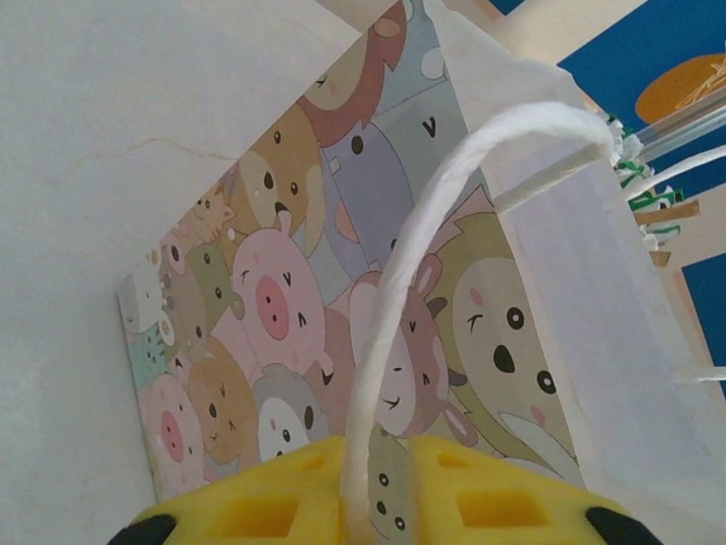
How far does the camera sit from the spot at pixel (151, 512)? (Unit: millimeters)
65 mm.
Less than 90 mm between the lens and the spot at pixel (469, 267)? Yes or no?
No.
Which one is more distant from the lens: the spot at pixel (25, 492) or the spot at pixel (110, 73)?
The spot at pixel (110, 73).
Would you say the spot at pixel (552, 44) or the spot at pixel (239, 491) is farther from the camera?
The spot at pixel (552, 44).
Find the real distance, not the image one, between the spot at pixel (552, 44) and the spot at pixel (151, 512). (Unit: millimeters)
778 mm.
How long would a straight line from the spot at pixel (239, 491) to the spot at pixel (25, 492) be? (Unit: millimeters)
259 mm.
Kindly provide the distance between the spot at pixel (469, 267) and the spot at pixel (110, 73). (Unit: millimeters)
362 mm.
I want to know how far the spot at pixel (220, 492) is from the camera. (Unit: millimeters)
70 mm.
